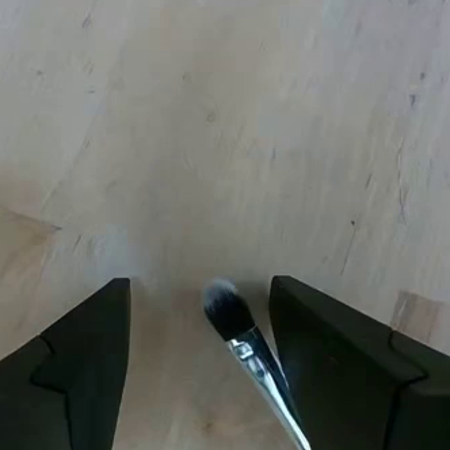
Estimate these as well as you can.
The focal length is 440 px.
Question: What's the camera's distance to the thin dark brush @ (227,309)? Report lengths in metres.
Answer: Around 0.110 m

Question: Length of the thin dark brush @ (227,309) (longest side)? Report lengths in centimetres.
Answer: Around 1.5 cm

